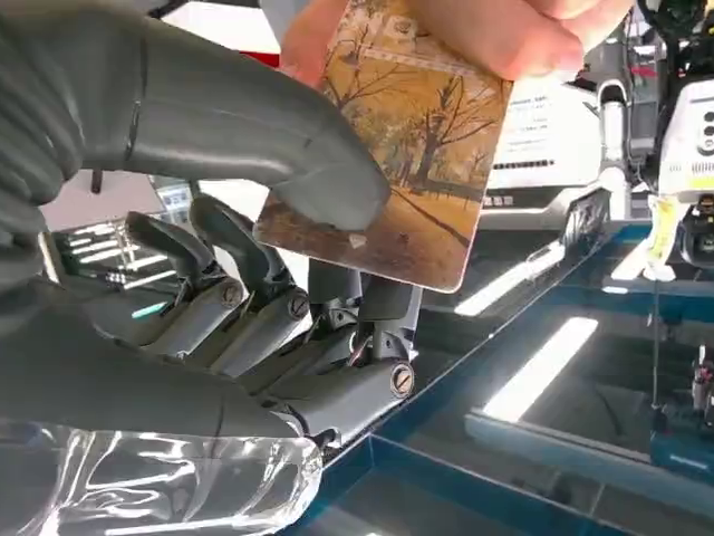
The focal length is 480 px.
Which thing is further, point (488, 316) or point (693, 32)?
point (488, 316)

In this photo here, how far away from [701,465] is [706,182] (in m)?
0.97

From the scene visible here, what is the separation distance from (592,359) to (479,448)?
1.19 meters

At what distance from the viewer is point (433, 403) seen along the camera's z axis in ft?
8.95

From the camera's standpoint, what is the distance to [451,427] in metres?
2.61

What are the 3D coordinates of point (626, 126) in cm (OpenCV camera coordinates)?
(91.6, -48.0, 160.2)

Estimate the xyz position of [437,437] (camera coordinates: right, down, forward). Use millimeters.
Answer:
(435, 907, 2564)

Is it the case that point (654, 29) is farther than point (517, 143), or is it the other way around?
point (517, 143)

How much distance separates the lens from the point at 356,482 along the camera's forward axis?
2.38 meters

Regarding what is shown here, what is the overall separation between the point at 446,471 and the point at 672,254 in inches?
50.75

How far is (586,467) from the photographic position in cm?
208.2

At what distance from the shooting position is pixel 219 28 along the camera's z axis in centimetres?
307.8

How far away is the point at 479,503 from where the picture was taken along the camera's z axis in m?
2.07

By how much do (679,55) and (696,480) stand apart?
58.77 inches

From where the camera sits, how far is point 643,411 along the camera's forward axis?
2609mm

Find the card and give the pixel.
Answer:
(392, 145)

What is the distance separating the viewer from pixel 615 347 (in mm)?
3188

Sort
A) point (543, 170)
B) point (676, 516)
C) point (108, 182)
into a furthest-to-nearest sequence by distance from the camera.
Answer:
point (543, 170) → point (676, 516) → point (108, 182)
